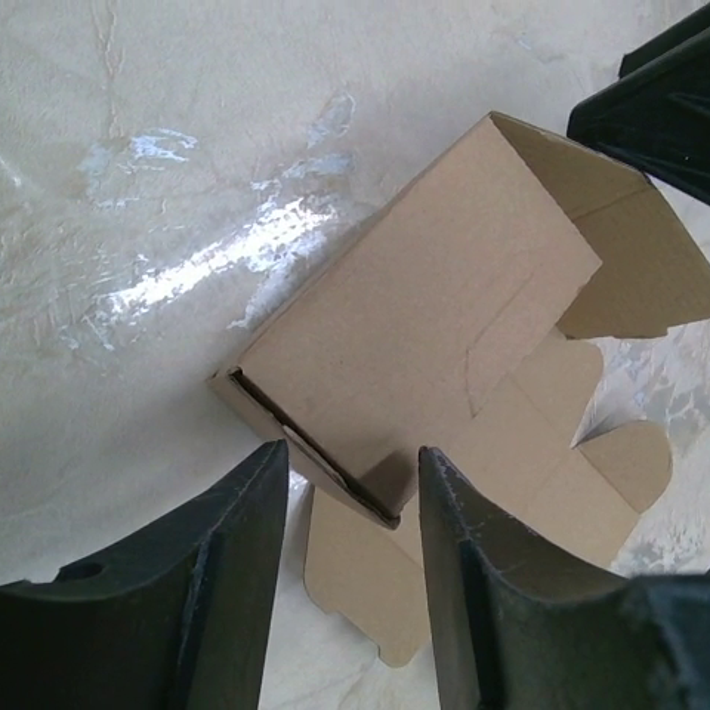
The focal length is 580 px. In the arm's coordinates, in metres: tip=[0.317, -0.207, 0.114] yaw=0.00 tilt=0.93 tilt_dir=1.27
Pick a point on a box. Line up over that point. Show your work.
Box: at (527, 244)
Where the gripper would land: (346, 453)
Error right in the image ≈ 0.058 m
Error up in the image ≈ 0.060 m
Image right, in the arm's axes = (cos(yaw), sin(yaw)) = (cos(0.00), sin(0.00)) = (1.000, 0.000)
Image up, in the arm's axes = (-sin(yaw), cos(yaw)) = (0.000, 1.000)
Move = error right × image right + error up × image up = 0.058 × (1.000, 0.000) + 0.060 × (0.000, 1.000) = (0.058, 0.060) m
New position = tip + move = (0.317, -0.207) + (0.058, 0.060) = (0.375, -0.147) m
Distance to move = √(0.058² + 0.060²) = 0.083 m
Lined up before moving (within 0.02 m)? 0.083 ≥ 0.02, so no
